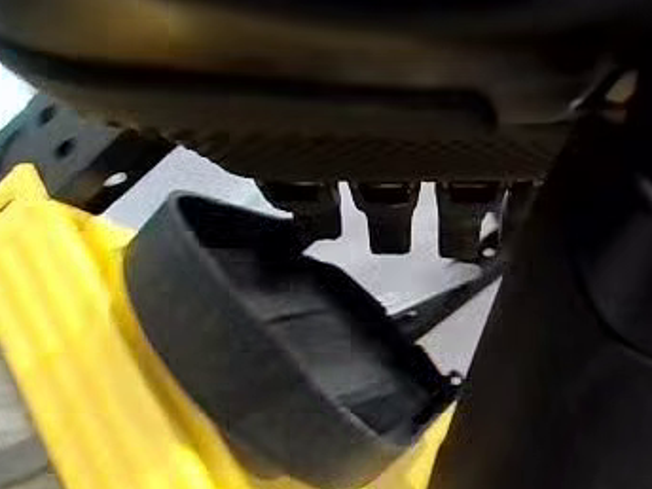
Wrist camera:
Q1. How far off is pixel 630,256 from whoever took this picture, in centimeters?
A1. 5.4 centimeters.

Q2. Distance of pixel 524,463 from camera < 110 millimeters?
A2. Yes

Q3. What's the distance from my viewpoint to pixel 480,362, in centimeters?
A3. That's 7.2 centimeters.

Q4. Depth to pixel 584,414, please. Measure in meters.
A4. About 0.059 meters.

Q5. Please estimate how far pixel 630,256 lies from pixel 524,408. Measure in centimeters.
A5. Around 2.2 centimeters, point to point.

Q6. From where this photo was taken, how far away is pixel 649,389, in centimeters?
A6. Its depth is about 5.4 centimeters.

